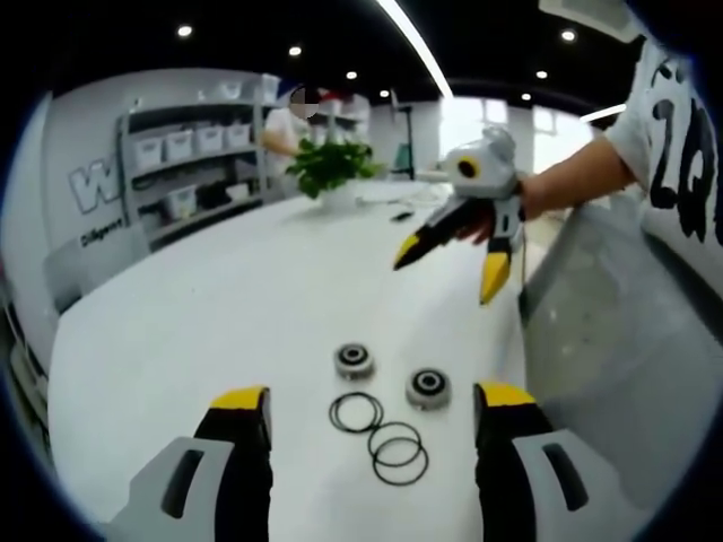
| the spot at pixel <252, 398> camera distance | 0.09m. |
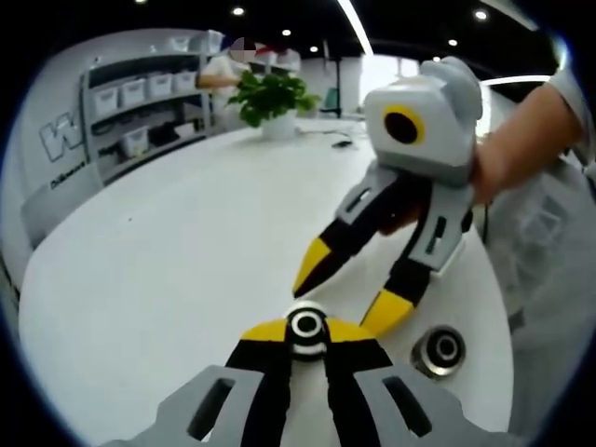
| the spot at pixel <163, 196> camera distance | 0.35m. |
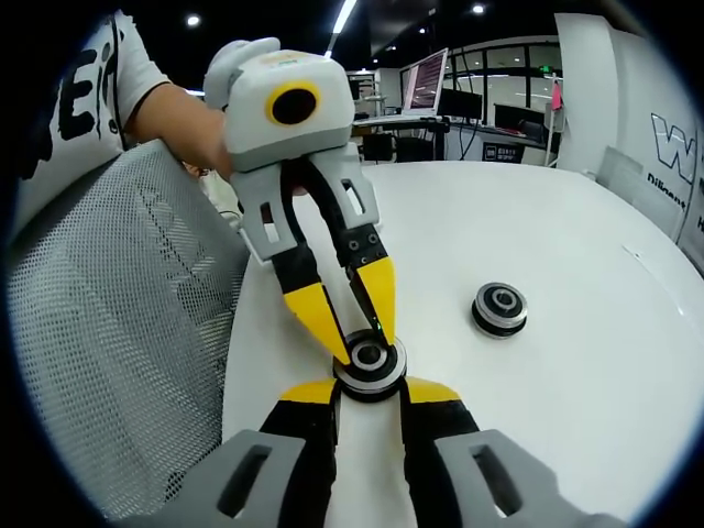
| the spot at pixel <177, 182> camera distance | 0.17m. |
